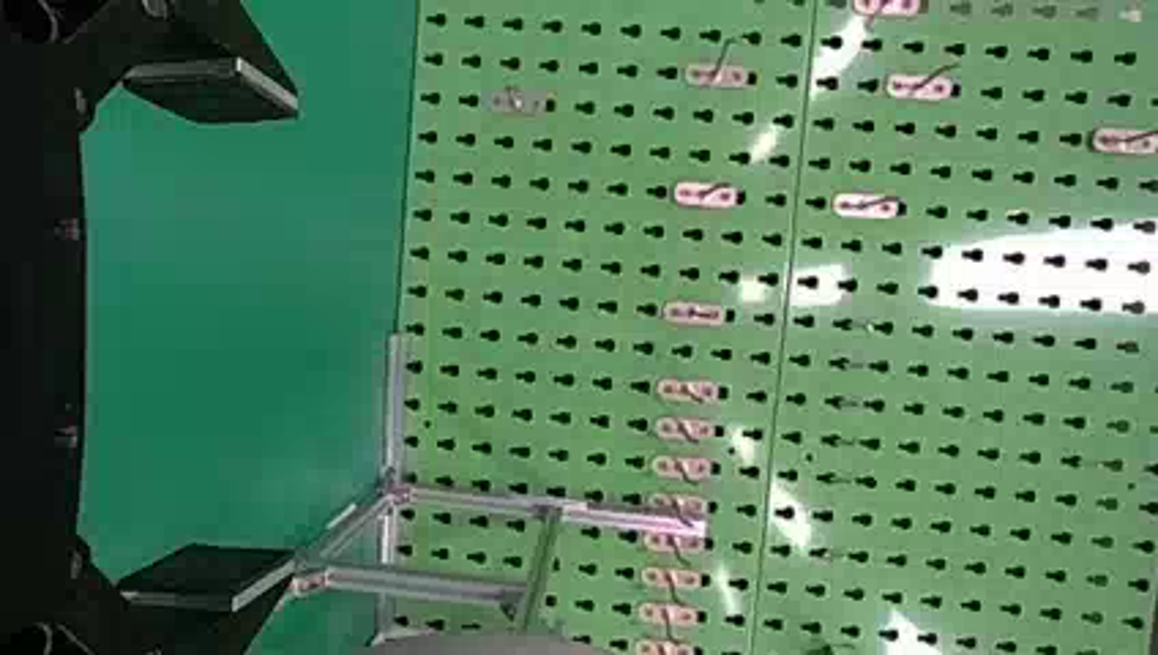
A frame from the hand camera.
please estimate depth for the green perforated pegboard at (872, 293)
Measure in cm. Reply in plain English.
The picture puts the green perforated pegboard at (872, 293) at a depth of 73.8 cm.
